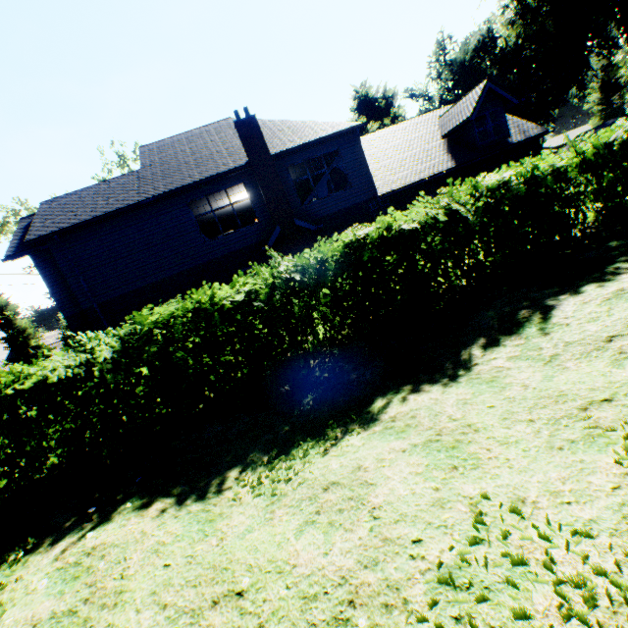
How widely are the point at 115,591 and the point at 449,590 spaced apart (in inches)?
126

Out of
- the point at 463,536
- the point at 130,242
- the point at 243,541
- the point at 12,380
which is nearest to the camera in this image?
the point at 463,536

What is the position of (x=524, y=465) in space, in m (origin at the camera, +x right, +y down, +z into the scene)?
(1.91, 1.38, 2.86)

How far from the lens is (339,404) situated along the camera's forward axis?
5.24 metres

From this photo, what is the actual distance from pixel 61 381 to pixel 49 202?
1457 centimetres

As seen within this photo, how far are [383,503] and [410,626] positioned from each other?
3.19 feet

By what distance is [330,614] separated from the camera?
2.28 m

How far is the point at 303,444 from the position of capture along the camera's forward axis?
4598 mm

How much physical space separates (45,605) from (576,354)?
263 inches

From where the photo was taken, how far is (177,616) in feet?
8.95

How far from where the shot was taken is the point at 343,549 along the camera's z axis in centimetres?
271

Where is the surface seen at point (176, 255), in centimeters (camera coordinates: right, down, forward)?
(-649, -275, 1478)

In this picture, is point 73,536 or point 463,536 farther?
point 73,536

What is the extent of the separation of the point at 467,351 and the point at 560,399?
66.8 inches

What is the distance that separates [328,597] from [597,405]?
3166 millimetres

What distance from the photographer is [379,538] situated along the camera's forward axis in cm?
266

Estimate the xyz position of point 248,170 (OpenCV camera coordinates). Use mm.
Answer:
(-3101, -6831, 14922)

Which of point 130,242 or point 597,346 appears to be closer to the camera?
point 597,346

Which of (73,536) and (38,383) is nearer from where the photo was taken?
(73,536)

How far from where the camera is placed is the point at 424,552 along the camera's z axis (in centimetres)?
238

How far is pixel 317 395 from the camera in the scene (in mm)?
5852

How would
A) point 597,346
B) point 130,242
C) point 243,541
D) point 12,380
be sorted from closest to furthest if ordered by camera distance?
point 243,541 < point 597,346 < point 12,380 < point 130,242

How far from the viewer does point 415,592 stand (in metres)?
2.17
